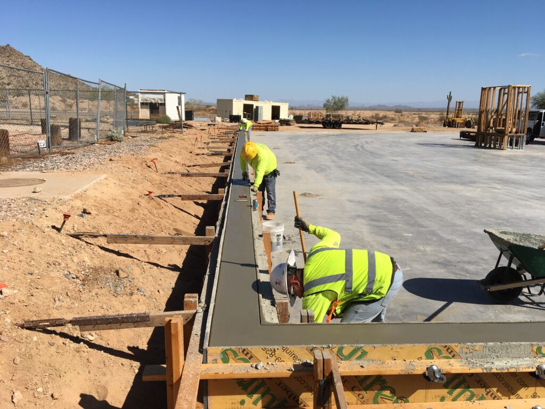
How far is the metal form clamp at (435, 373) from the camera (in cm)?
273.4
